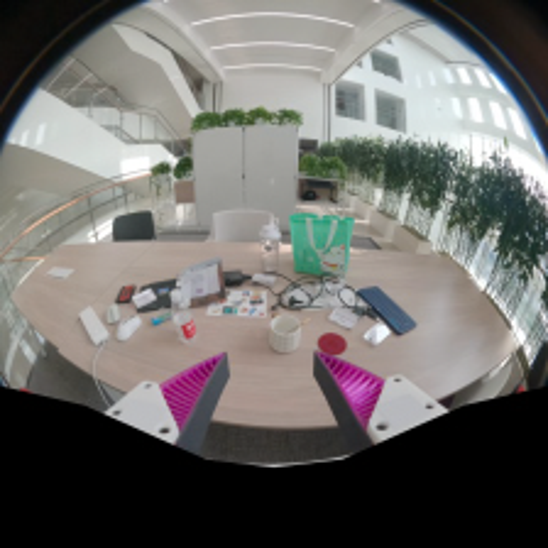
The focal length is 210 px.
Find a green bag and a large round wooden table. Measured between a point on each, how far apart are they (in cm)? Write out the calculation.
Green bag: at (321, 240), depth ≈ 85.5 cm
Large round wooden table: at (258, 380), depth ≈ 49.8 cm
Offset in the image plane ≈ 46.8 cm
Depth offset = 85.5 - 49.8 = 35.7 cm
Total distance = sqrt(offset in the image plane^2 + depth offset^2) = sqrt(46.8^2 + 35.7^2) = 58.9 cm
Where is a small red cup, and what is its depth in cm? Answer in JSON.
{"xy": [333, 348], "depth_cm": 58.9}
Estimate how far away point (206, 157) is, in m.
2.690
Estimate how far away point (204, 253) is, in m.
1.111
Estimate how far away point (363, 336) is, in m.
0.631
